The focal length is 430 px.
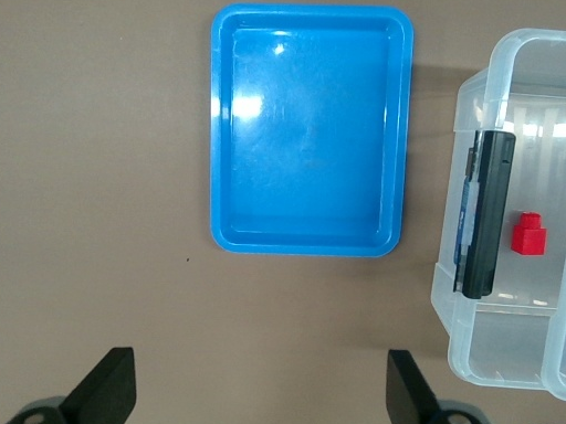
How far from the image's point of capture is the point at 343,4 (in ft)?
1.884

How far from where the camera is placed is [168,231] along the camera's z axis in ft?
2.059

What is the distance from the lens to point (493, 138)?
42.4 centimetres

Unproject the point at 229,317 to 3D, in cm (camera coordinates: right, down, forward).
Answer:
(-8.0, 15.9, 64.5)

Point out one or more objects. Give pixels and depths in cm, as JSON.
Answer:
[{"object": "latch", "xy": [486, 212], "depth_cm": 43.9}]

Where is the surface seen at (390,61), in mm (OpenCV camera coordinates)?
(146, -204, 577)

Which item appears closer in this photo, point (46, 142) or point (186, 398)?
point (46, 142)

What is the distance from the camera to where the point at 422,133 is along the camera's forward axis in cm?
59.7

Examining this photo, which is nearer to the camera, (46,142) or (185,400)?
(46,142)

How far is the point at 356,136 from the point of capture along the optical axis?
599 mm

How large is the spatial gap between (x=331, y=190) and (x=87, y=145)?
353 millimetres

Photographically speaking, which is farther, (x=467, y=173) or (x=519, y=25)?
(x=519, y=25)

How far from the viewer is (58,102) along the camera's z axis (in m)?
0.604

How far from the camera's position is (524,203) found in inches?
23.75

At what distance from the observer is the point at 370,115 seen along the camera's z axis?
595 millimetres

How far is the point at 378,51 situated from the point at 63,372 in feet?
2.204

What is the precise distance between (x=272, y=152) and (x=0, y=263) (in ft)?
1.446

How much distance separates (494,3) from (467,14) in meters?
0.039
